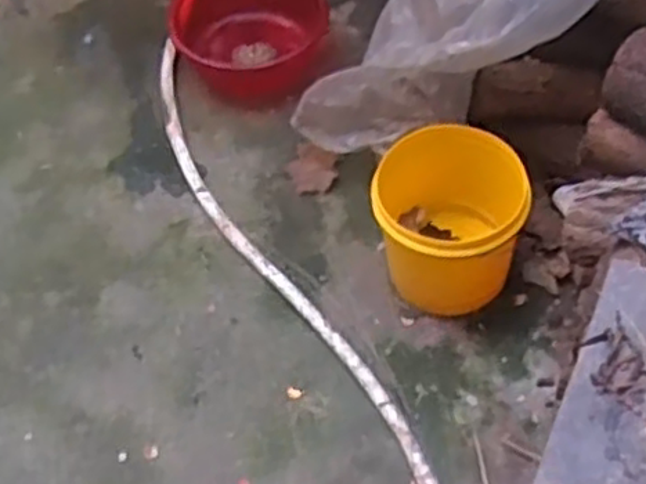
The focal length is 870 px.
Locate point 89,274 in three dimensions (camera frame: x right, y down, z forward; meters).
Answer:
(-0.425, 0.059, 1.575)

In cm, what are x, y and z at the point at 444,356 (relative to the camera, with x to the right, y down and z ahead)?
(21.0, 19.7, 150.5)

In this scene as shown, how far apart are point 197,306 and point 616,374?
30.20 inches

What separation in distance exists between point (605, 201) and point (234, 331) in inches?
25.78

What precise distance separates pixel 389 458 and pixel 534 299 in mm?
405

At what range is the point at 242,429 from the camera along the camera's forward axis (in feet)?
4.688

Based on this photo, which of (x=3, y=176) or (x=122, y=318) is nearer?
(x=122, y=318)

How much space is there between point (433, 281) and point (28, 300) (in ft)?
2.364

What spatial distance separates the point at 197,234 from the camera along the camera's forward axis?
1620 mm

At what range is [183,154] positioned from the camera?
170.7 centimetres

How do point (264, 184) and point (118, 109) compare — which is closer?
point (264, 184)

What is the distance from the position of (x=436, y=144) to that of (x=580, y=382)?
23.86 inches

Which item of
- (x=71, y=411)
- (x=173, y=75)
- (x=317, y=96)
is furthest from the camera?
(x=173, y=75)

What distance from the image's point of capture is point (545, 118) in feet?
5.232

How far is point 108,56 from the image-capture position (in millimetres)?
1863

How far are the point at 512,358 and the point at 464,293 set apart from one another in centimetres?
13.8

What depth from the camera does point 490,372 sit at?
4.879 feet

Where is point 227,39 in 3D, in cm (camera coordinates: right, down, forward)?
(-20.1, -42.7, 182.2)

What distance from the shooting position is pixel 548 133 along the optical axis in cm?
160.6

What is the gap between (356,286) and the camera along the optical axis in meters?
1.575

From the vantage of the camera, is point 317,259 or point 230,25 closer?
point 317,259

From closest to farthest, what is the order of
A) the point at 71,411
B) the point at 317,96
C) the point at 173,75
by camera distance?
the point at 71,411
the point at 317,96
the point at 173,75

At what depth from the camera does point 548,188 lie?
1.625 m
